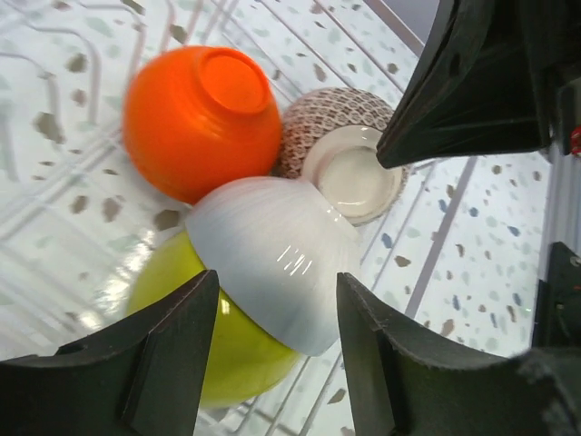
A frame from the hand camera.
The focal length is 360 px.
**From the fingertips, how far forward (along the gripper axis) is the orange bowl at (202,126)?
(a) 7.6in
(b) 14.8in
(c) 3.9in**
(c) 3.9in

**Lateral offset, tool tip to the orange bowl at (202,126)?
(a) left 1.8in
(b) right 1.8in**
(a) left 1.8in

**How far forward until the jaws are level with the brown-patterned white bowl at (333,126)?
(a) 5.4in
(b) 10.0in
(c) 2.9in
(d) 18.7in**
(a) 5.4in

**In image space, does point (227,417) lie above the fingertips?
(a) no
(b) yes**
(a) no

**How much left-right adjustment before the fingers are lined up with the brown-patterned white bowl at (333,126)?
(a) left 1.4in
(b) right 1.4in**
(b) right 1.4in

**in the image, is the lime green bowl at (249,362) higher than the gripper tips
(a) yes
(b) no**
(b) no

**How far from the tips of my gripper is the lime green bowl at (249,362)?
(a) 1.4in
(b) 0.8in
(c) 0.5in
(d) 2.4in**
(d) 2.4in

